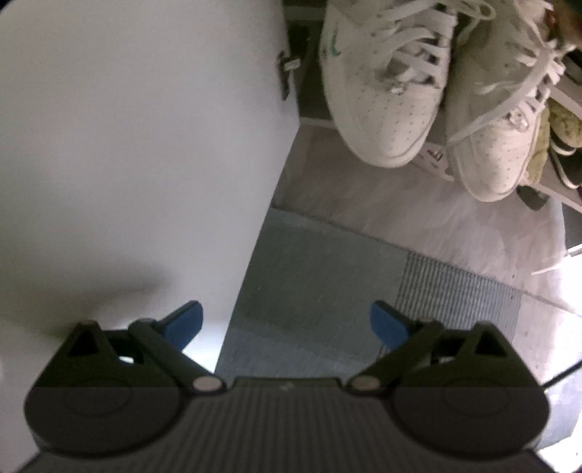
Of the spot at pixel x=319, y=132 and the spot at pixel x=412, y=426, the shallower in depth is the spot at pixel x=412, y=426.
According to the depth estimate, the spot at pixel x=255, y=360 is 17.9 inches from the camera.
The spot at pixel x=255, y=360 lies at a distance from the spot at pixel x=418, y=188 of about 18.1 inches.
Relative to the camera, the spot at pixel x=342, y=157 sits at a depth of 20.8 inches.
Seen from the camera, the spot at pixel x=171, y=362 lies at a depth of 2.7 inches.
